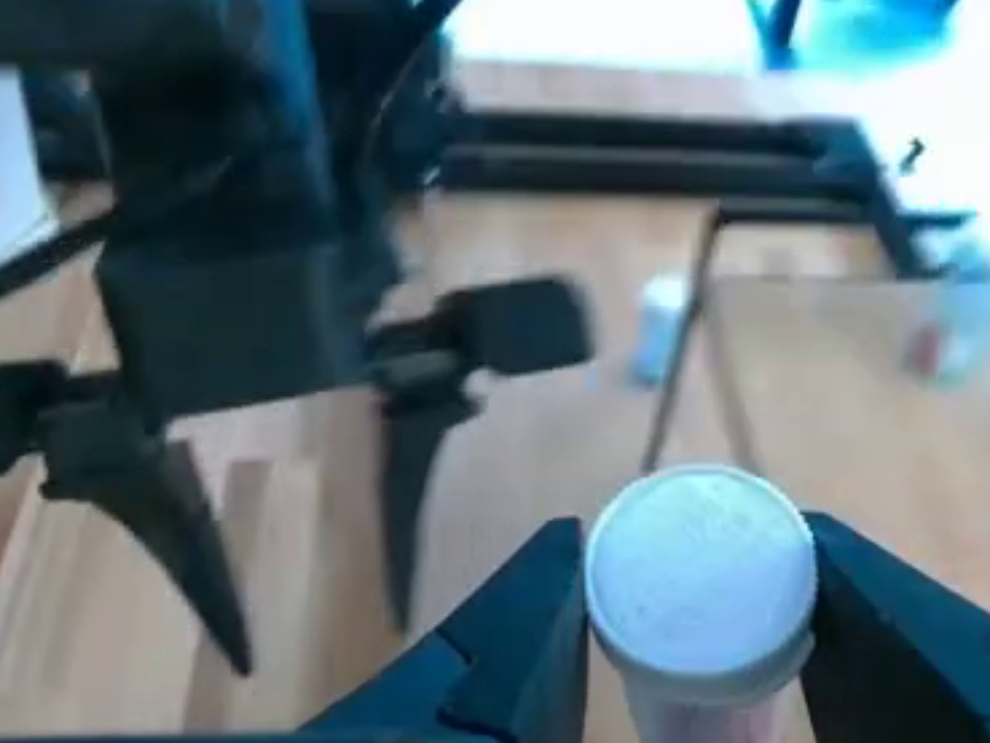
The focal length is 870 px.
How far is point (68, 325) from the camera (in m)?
0.468
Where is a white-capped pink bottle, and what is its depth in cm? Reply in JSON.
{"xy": [701, 623], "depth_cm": 9.0}
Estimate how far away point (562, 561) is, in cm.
9.1
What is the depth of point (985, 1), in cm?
311.1
